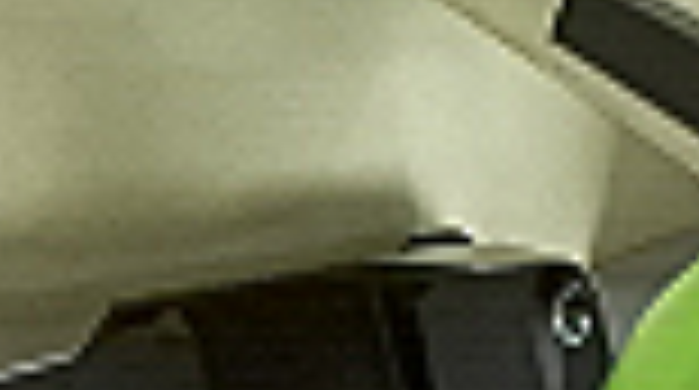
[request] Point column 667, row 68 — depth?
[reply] 319 mm.
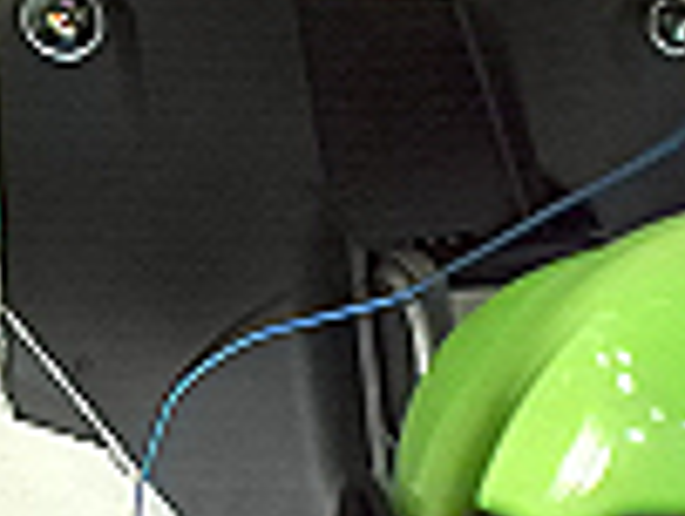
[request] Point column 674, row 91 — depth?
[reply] 595 mm.
